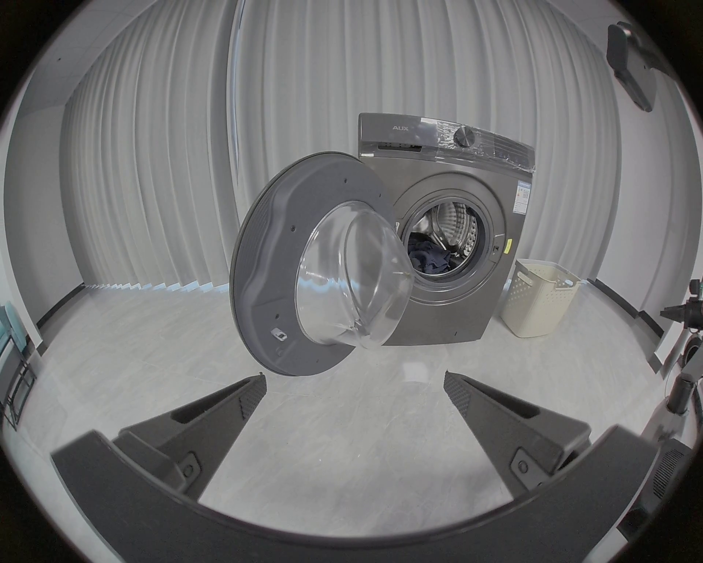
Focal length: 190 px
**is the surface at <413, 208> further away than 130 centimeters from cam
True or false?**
False.

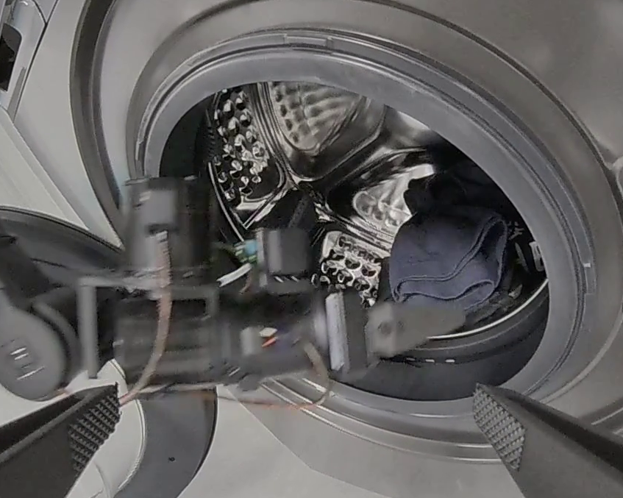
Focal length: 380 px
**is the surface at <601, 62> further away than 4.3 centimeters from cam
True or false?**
True.

